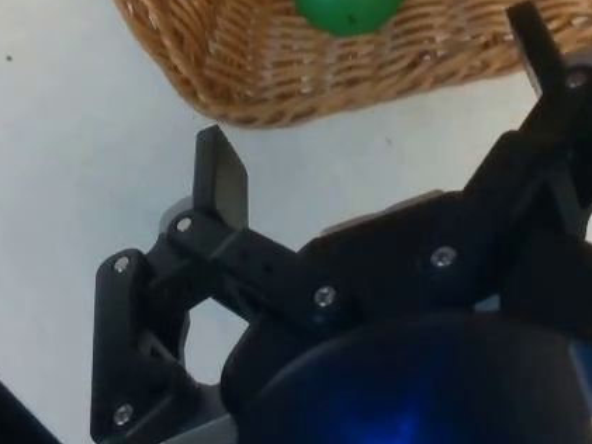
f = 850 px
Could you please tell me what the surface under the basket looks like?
It is a plain, pale whitish surface with a few small dark specks.

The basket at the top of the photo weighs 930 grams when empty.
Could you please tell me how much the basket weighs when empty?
The basket weighs 930 grams when empty.

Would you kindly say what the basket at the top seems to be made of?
The basket seems to be made of woven brown wicker.

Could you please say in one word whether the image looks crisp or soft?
Soft

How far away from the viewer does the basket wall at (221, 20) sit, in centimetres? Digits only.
34.6

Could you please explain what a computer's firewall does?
A firewall monitors network traffic and blocks connections that its rules do not allow.

